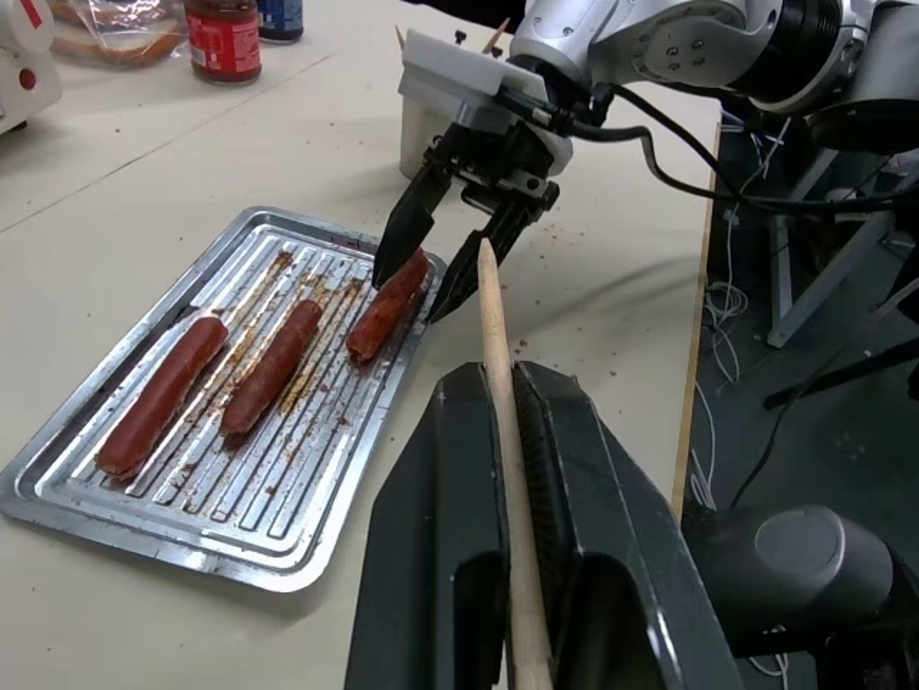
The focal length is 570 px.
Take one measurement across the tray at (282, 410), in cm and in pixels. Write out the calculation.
Real span: about 14.1 cm
Endpoints: (118, 343), (372, 448)
Apparent span = sqrt((372 - 118)^2 + (448 - 343)^2) = 275 px
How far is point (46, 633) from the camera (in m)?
0.203
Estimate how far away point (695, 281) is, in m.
0.423
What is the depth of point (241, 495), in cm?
24.6
